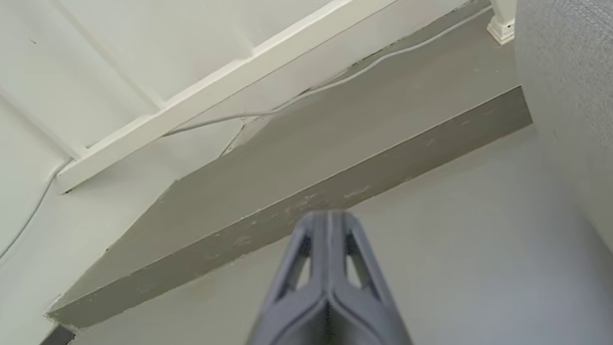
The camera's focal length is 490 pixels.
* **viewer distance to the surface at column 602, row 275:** 50.3 cm
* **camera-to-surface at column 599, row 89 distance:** 30.6 cm
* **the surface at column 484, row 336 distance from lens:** 52.8 cm
